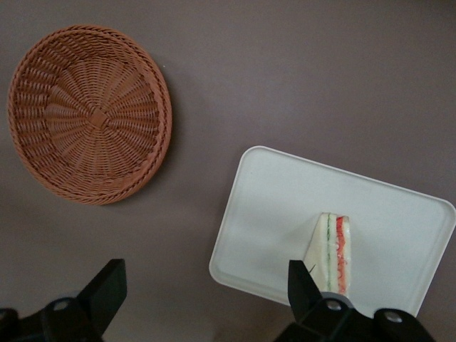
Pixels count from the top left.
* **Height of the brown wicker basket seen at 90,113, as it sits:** 5.6 cm
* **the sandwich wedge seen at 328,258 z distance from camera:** 45.9 cm
